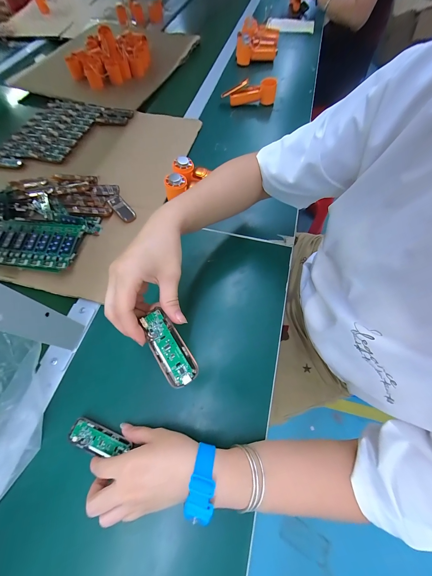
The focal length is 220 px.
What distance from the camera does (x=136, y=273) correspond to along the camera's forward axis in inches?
8.09

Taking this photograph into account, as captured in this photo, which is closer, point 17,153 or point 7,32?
point 17,153

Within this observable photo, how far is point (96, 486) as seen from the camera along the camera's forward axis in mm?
241

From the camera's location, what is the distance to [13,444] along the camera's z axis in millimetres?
264

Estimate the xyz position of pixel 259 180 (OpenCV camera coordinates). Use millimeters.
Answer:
(64, -160, 325)

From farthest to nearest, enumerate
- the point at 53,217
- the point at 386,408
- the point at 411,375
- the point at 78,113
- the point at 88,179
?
the point at 78,113 → the point at 88,179 → the point at 53,217 → the point at 386,408 → the point at 411,375

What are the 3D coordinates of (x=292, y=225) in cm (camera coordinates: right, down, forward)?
(15.3, -12.4, 43.5)

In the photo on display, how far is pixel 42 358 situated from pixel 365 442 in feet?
1.443

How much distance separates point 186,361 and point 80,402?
20.8 cm

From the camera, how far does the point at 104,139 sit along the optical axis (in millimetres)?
558

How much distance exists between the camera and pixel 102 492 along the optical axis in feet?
0.739

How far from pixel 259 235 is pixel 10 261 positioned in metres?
0.443

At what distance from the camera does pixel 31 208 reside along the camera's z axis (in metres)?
0.446

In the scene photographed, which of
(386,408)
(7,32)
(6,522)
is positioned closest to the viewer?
(386,408)

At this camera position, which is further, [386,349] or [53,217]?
[53,217]

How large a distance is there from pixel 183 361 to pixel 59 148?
62.3 cm

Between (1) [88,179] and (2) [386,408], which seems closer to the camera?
(2) [386,408]

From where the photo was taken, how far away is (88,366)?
332mm

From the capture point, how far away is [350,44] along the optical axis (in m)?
0.873

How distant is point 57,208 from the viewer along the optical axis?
1.437ft

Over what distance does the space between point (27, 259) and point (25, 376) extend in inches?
7.45

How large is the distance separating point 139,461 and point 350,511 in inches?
9.04

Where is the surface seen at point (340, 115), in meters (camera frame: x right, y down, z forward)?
(0.133, -0.185, 0.235)
